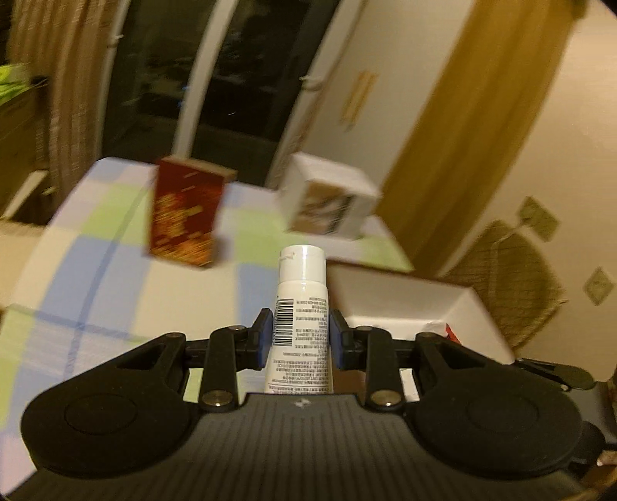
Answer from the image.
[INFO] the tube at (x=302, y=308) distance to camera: 0.143 m
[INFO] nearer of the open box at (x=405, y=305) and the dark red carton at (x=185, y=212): The dark red carton
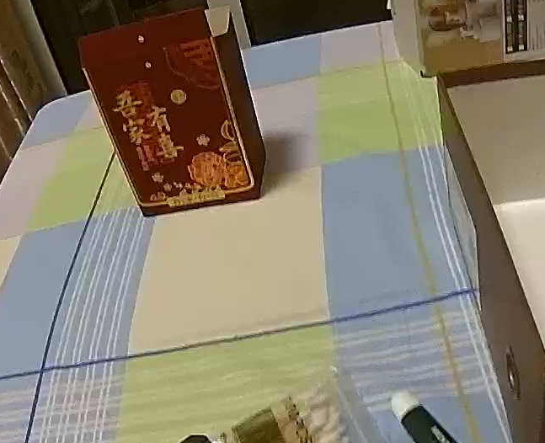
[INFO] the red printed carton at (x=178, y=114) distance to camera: 0.476 m
